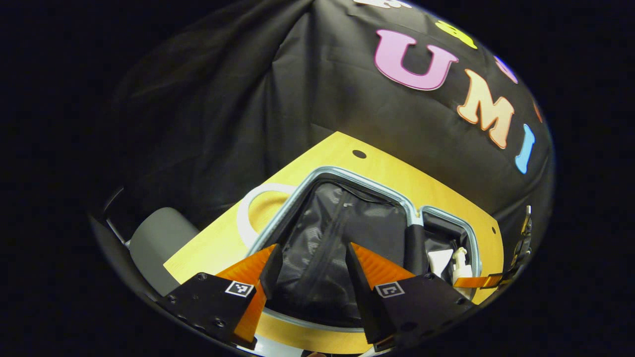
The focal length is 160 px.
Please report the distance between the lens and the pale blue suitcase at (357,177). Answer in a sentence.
Its depth is about 320 millimetres.
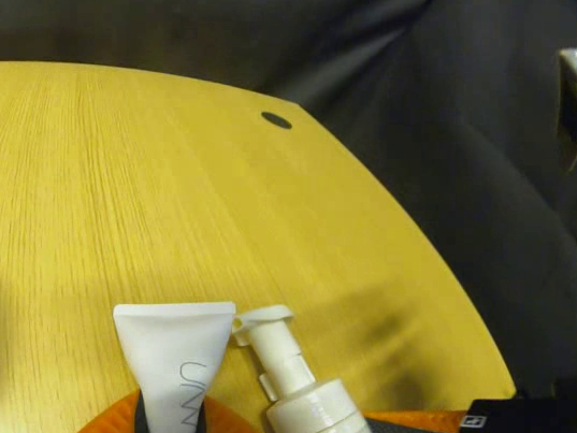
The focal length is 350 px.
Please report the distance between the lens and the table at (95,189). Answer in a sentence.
Its depth is about 235 millimetres.
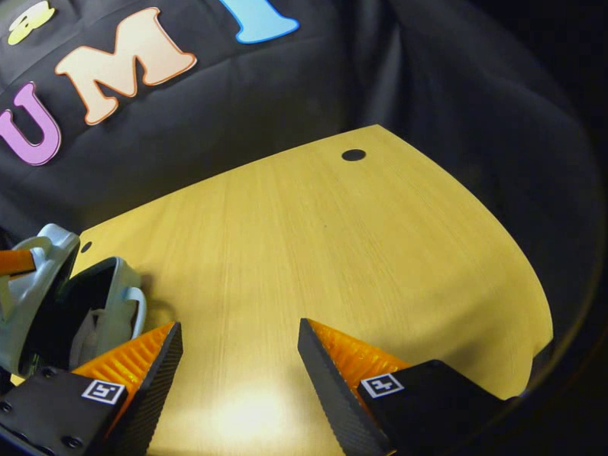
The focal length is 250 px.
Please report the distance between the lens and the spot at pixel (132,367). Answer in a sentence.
Its depth is about 73 millimetres.
